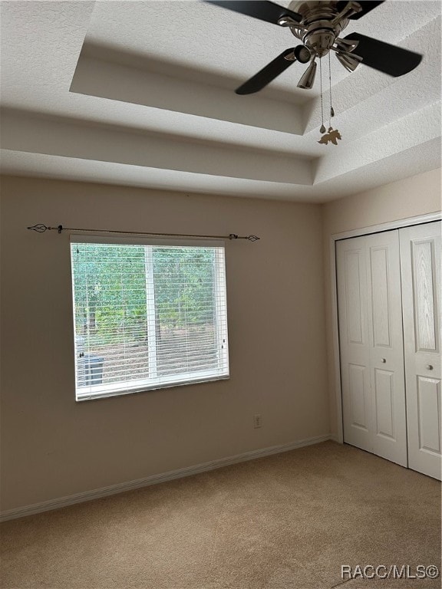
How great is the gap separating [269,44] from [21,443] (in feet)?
9.69

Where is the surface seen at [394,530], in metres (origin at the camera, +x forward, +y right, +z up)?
(2.55, 1.07, -1.45)

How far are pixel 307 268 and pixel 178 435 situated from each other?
201 centimetres

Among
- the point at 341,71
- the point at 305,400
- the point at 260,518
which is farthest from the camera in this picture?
the point at 305,400

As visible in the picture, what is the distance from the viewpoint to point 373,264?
3.70m

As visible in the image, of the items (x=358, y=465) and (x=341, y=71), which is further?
(x=358, y=465)

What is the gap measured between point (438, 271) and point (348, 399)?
1.56 meters

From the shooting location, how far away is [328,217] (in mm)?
4180

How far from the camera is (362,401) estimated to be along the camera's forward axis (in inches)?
153

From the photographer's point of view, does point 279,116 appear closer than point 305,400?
Yes

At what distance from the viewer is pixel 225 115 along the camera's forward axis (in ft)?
8.35

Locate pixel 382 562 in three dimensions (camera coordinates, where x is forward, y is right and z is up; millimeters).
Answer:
(2260, 879, -1459)

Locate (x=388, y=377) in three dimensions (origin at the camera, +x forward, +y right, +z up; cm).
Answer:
(360, 145, -72)

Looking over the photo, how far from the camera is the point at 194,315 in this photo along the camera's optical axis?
3594 millimetres

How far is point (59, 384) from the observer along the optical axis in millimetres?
3051

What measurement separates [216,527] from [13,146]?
2.65 metres

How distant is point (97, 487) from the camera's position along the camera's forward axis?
315 centimetres

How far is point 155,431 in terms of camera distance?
11.1 ft

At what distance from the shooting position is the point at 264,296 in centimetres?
392

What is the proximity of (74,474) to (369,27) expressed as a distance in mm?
3347

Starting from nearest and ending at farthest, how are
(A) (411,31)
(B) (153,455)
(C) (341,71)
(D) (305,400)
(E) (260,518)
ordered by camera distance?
(A) (411,31), (C) (341,71), (E) (260,518), (B) (153,455), (D) (305,400)

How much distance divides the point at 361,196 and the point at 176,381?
233 centimetres
